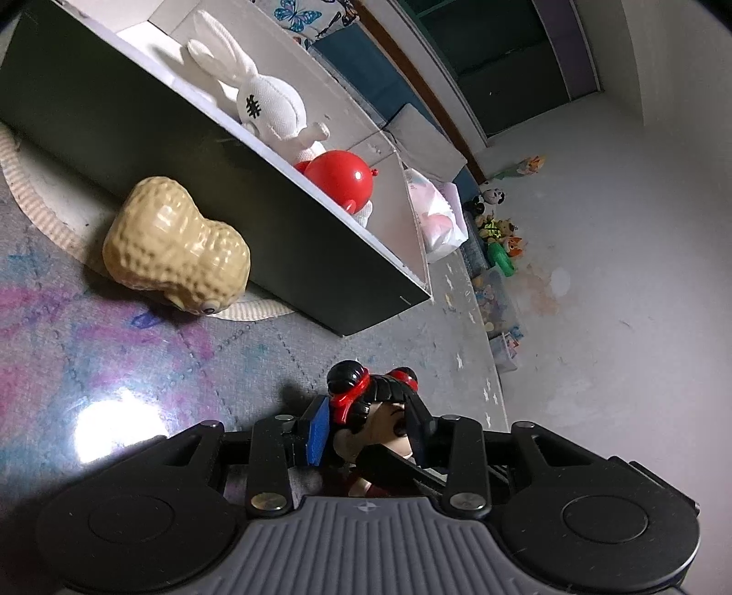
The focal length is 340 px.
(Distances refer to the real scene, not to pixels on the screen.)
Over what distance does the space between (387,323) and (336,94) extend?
0.218 metres

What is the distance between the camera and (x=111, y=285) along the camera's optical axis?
113 millimetres

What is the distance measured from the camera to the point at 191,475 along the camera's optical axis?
0.209ft

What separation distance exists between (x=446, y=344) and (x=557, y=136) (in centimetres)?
291.3

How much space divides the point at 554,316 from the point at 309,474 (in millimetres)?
2186

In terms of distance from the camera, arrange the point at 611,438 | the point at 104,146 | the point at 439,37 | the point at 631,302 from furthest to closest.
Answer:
the point at 439,37
the point at 631,302
the point at 611,438
the point at 104,146

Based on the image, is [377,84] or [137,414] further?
[377,84]

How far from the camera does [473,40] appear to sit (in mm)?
1897

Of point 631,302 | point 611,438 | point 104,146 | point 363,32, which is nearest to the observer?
point 104,146

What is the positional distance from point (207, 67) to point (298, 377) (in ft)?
0.781

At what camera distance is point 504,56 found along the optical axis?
78.47 inches

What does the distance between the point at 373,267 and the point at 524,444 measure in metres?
0.123

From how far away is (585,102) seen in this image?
218.8cm

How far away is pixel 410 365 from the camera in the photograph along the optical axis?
322mm

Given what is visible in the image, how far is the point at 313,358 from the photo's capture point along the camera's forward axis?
0.689 feet

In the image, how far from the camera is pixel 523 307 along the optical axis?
2.116 metres

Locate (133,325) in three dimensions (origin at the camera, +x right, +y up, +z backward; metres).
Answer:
(-0.098, -0.002, -0.118)

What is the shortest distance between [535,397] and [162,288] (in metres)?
2.158

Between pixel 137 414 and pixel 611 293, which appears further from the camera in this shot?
pixel 611 293

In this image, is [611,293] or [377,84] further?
[611,293]

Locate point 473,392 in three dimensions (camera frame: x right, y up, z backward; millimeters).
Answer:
(146, -99, -454)

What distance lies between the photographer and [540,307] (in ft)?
6.728

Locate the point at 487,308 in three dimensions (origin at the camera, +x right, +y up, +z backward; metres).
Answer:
(0.713, 0.079, -1.960)
